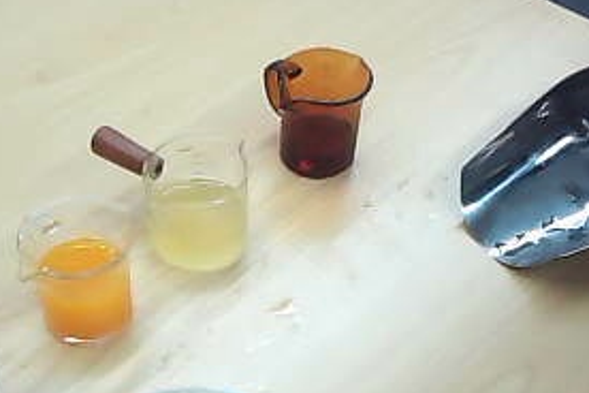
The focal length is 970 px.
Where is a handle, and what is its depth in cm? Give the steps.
Location: (112, 146)
Edges: (92, 135), (161, 170)
Size in pixels = √((161 − 92)² + (170 − 135)²) = 77 px
True size ≈ 4.8 cm
Distance from the camera = focal length × true size ÷ size in pixels = 970 × 4.8 ÷ 77 = 60.5 cm
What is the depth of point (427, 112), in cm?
67.2
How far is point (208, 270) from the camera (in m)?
0.57
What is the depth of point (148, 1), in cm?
75.7
